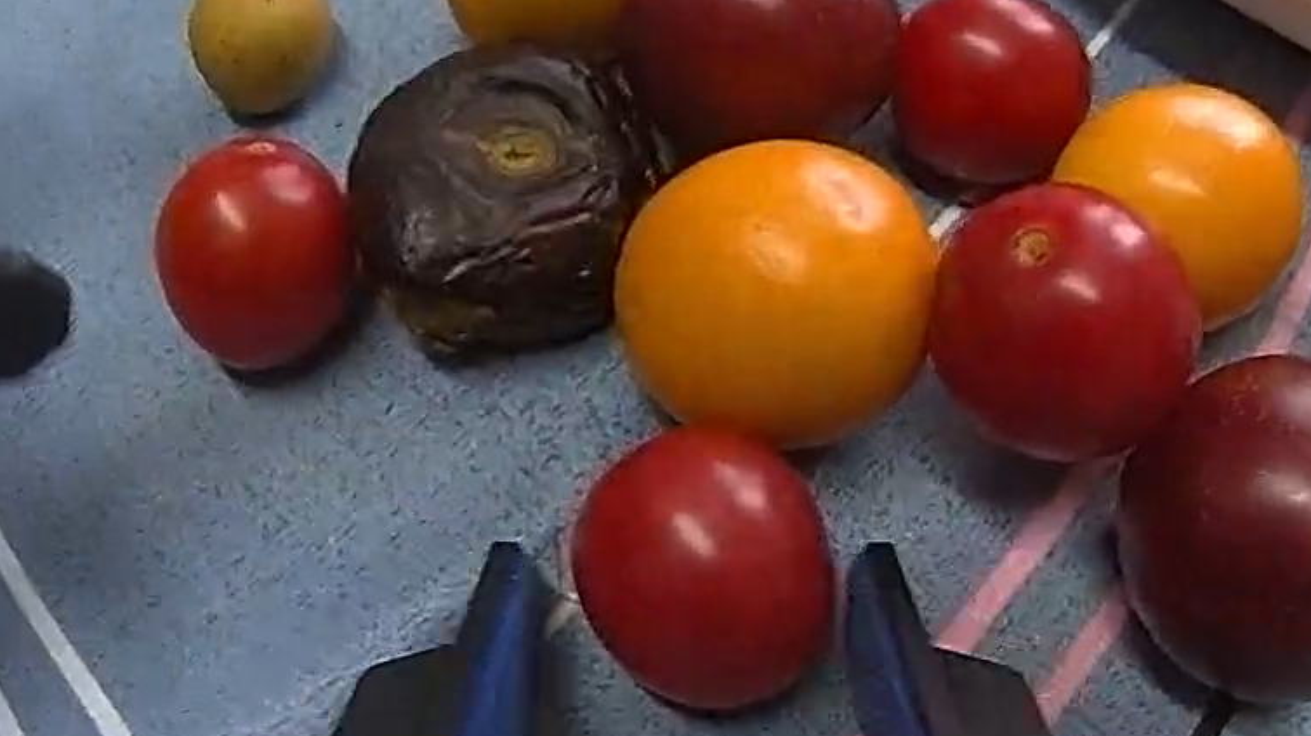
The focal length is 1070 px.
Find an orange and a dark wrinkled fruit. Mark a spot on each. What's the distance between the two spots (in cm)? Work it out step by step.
Orange: at (771, 287), depth ~ 11.8 cm
Dark wrinkled fruit: at (500, 177), depth ~ 13.5 cm
Gap in the image plane ~ 3.6 cm
Depth gap = 13.5 - 11.8 = 1.7 cm
Total distance = sqrt(gap in the image plane**2 + depth gap**2) = sqrt(3.6**2 + 1.7**2) = 4.0 cm
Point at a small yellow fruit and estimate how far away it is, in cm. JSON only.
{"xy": [259, 19], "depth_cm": 15.9}
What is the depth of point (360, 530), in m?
0.13
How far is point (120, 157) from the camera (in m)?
0.17
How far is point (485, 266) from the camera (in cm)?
12.9
